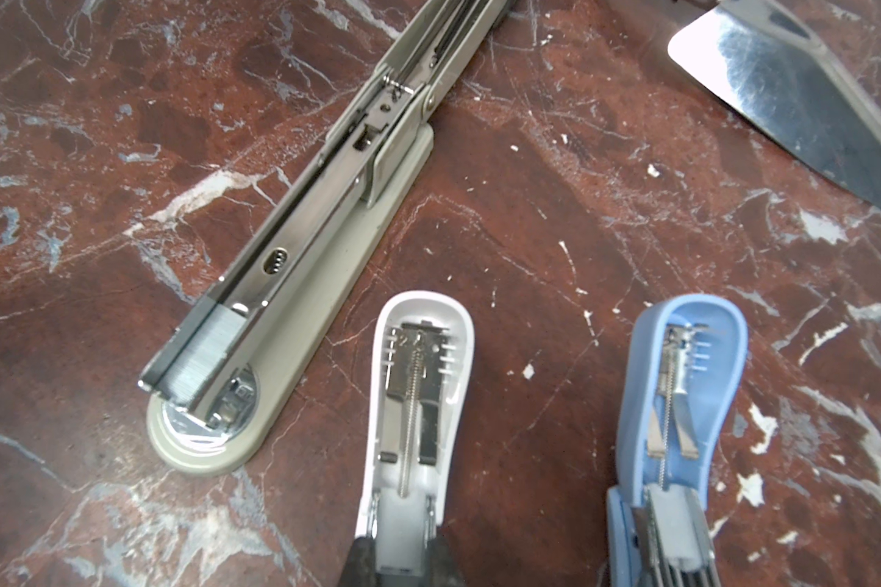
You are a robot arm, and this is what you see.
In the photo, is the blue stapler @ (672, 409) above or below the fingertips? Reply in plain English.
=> The blue stapler @ (672, 409) appears above the fingertips in the photo.
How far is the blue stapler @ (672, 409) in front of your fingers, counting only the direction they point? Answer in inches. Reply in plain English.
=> The along-axis distance from the fingertips to the blue stapler @ (672, 409) works out to 1.5 inches.
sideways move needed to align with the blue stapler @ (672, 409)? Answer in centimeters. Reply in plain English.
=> The horizontal offset in the image from the tool tip to the blue stapler @ (672, 409) is 8.7 centimeters to the right.
